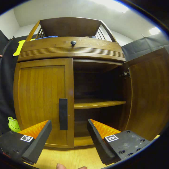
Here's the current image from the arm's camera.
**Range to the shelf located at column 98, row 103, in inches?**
It's roughly 13.1 in from the lens.

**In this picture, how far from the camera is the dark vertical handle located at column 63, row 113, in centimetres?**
Looks like 25.4 cm.

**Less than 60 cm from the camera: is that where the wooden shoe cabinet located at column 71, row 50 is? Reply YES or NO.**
YES

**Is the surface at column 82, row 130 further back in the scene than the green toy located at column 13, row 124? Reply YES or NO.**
YES

